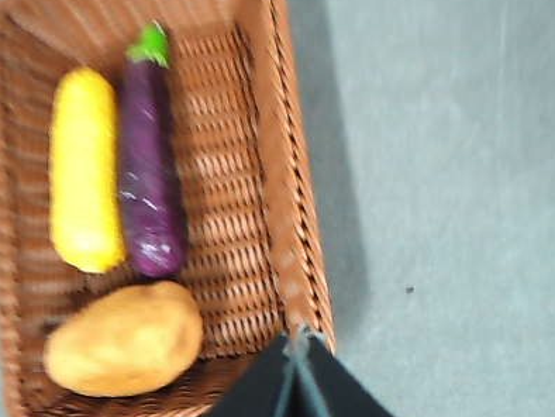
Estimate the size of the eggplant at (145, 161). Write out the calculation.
Actual size ~ 15.1 cm
Edges: (132, 46), (159, 277)
Apparent size = sqrt((159 - 132)**2 + (277 - 46)**2) = 233 px
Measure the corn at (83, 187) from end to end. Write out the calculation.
Actual size ~ 13.2 cm
Edges: (78, 68), (88, 272)
Apparent size = sqrt((88 - 78)**2 + (272 - 68)**2) = 204 px
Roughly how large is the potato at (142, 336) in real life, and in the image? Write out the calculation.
Actual size ~ 8.7 cm
Edges: (54, 381), (197, 309)
Apparent size = sqrt((197 - 54)**2 + (381 - 309)**2) = 160 px
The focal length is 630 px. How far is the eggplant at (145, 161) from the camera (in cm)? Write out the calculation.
Distance from the camera = focal length * actual size / apparent size = 630 * 15.1 / 233 = 40.8 cm
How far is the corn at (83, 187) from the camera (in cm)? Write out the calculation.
Distance from the camera = focal length * actual size / apparent size = 630 * 13.2 / 204 = 40.8 cm
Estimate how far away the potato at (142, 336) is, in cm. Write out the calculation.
Distance from the camera = focal length * actual size / apparent size = 630 * 8.7 / 160 = 34.3 cm
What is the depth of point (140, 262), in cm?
37.0
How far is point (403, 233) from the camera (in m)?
0.409
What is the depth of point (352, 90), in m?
0.425
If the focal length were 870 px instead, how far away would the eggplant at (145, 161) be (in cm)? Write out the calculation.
Distance from the camera = focal length * actual size / apparent size = 870 * 15.1 / 233 = 56.4 cm
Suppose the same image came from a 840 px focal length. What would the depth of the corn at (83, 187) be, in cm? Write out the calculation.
Distance from the camera = focal length * actual size / apparent size = 840 * 13.2 / 204 = 54.4 cm
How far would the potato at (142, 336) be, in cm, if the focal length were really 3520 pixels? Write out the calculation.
Distance from the camera = focal length * actual size / apparent size = 3520 * 8.7 / 160 = 191.4 cm
